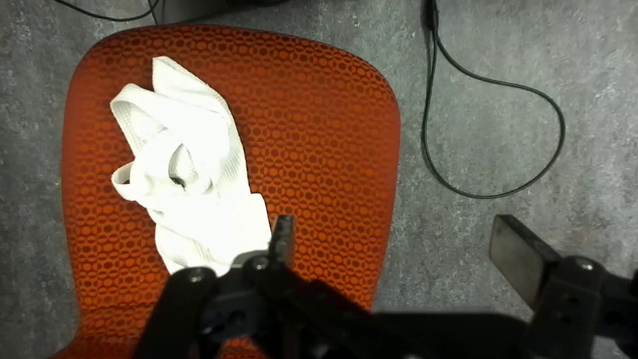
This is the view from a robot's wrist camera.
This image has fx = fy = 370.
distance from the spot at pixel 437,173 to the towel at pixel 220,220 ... 29.1 in.
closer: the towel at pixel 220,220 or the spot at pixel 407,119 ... The towel at pixel 220,220.
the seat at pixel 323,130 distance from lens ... 21.9 in.
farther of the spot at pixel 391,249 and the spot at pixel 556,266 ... The spot at pixel 391,249.
